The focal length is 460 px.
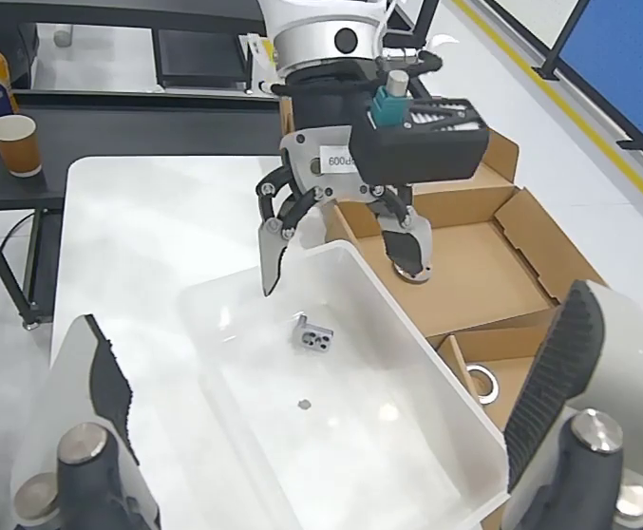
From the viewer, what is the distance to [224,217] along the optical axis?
591 millimetres

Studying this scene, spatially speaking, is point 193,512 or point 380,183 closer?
point 380,183

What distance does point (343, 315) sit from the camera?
526 mm

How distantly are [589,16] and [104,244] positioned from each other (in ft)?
7.851

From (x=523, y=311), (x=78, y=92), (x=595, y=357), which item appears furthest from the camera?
(x=78, y=92)

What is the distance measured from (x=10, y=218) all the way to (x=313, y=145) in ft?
4.241

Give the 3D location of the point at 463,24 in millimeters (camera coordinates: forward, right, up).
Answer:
(2571, 810, 1382)

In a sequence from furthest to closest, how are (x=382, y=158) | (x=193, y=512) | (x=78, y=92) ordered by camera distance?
(x=78, y=92) > (x=193, y=512) > (x=382, y=158)

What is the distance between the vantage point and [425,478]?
0.433 metres

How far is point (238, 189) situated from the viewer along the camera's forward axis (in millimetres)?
629

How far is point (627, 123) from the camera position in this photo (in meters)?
1.922

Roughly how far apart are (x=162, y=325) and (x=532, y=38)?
261.1 centimetres

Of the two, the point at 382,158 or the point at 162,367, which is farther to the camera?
the point at 162,367

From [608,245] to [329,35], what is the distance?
5.390 ft

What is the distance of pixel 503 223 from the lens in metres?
0.672

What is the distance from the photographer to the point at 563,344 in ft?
0.292

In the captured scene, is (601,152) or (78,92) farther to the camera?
(601,152)

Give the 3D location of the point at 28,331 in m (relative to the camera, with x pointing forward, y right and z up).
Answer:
(1.109, -0.690, -0.163)

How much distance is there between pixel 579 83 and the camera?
2.114 m

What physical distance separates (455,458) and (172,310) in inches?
12.75

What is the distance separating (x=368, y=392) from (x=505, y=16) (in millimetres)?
2746

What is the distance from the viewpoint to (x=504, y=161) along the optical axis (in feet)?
2.172

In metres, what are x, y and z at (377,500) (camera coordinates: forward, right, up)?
(0.416, 0.050, -0.217)
